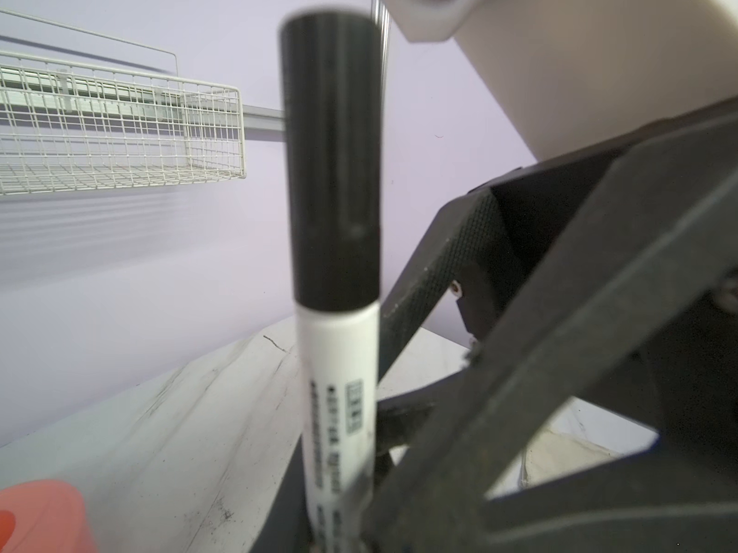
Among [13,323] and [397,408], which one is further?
[13,323]

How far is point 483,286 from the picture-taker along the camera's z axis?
100mm

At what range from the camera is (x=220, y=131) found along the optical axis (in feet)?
1.426

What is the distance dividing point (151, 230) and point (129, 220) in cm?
3.0

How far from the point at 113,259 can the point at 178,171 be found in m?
0.141

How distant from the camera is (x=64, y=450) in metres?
0.350

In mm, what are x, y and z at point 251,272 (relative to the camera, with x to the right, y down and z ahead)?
(-225, -8, 574)

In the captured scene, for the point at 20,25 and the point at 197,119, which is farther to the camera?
the point at 197,119

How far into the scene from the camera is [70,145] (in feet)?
1.061

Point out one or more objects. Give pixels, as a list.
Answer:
- black pen cap (333, 167)

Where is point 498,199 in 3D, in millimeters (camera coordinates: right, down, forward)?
(39, -22, 99)

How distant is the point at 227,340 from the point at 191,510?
0.949 feet

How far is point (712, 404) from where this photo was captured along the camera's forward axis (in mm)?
58

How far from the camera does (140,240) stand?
412 millimetres

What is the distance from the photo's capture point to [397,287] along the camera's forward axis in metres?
0.092

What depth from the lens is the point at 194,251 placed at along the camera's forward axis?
18.77 inches

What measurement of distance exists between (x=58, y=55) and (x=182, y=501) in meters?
0.466

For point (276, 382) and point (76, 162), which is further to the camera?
point (276, 382)
